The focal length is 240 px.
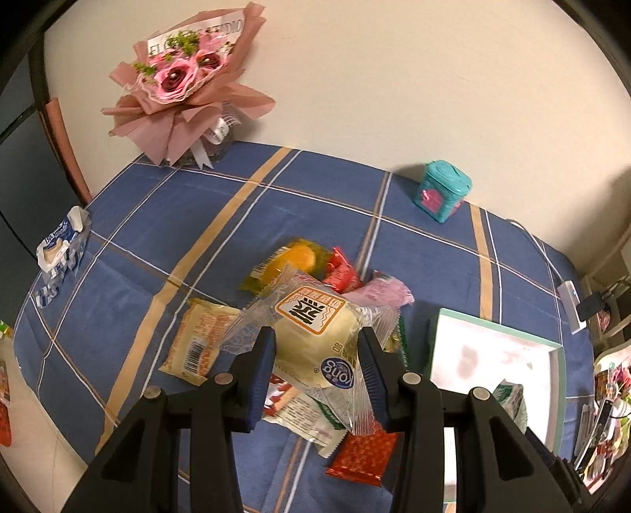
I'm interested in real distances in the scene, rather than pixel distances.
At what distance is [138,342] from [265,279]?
18.9cm

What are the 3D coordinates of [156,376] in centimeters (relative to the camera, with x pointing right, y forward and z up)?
(-18.4, 21.9, -12.3)

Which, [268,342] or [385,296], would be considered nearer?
[268,342]

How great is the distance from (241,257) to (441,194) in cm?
32.9

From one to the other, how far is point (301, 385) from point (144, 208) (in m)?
0.44

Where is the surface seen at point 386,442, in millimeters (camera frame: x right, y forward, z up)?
(74, 194, -175)

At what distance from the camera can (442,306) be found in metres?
0.29

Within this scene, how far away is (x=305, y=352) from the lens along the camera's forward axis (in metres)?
0.11

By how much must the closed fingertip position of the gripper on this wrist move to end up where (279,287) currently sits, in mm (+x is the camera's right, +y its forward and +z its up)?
(-21, 18, 25)

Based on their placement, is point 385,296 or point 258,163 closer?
point 385,296

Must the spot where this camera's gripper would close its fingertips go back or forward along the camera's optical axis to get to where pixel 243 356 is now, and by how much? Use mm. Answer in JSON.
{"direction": "back", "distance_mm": 42}

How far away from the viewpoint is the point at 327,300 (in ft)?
0.43

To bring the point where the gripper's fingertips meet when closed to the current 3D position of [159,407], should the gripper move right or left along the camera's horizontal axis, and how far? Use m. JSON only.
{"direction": "left", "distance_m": 0.049}

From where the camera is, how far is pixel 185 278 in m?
0.29

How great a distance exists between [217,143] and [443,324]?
1.488ft

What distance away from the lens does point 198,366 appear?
0.21 metres

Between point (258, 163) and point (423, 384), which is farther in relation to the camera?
point (258, 163)

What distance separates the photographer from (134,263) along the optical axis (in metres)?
0.30

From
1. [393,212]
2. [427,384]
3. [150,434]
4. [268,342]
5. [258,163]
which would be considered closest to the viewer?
[150,434]

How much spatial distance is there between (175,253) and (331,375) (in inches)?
12.09

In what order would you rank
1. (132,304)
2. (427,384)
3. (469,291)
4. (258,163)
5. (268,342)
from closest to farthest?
(427,384) → (268,342) → (132,304) → (469,291) → (258,163)

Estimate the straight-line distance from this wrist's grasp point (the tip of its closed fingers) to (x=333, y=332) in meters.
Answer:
0.02

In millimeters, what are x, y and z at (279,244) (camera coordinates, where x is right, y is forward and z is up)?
(-49, 335, 38)

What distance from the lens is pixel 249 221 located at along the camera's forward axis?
357mm

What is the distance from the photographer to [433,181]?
34.6 centimetres

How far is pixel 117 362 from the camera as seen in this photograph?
0.22m

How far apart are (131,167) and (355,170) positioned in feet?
1.84
